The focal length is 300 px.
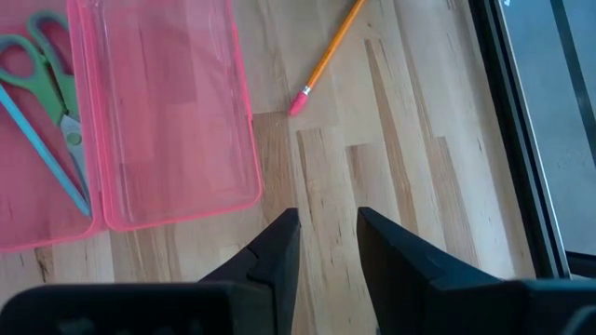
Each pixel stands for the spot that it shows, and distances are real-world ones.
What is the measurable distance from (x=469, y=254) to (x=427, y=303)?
307 millimetres

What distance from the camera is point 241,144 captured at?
0.289 m

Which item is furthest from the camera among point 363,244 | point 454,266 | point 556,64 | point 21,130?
point 556,64

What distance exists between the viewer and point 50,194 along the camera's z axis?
25.2 cm

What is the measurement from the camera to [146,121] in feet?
0.905

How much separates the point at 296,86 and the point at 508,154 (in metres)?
0.250

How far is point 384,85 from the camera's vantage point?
1.063 feet

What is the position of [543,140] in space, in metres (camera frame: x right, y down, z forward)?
(1.129, -0.131, 1.395)

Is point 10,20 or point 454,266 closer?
point 454,266

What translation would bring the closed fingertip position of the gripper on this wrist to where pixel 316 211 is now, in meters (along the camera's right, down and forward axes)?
(0.003, 0.024, 0.184)

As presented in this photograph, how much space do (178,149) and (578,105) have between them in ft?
6.256

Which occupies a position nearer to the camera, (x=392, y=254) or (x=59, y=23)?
(x=392, y=254)

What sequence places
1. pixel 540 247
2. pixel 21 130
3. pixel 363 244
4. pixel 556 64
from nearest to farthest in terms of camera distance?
pixel 363 244 < pixel 21 130 < pixel 540 247 < pixel 556 64

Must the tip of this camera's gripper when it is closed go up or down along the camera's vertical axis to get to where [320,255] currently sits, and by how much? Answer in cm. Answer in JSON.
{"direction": "down", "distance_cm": 6.5}

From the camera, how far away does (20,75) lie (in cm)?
25.5

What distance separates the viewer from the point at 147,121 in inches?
10.87

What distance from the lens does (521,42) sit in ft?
4.723

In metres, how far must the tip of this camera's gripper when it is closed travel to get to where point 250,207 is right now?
0.184

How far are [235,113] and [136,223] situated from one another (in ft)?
0.436

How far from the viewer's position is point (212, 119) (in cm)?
28.7

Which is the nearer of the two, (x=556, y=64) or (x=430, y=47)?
(x=430, y=47)

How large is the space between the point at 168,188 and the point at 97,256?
0.263 feet

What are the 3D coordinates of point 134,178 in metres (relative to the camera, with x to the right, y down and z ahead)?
(-0.150, 0.009, 0.268)

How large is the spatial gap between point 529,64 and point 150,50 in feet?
5.662

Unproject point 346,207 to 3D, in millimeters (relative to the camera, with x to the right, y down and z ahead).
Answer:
(44, 40, 299)

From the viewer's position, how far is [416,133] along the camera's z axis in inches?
12.74

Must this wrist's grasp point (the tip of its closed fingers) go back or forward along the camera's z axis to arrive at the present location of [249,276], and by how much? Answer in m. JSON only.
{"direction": "back", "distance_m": 0.050}
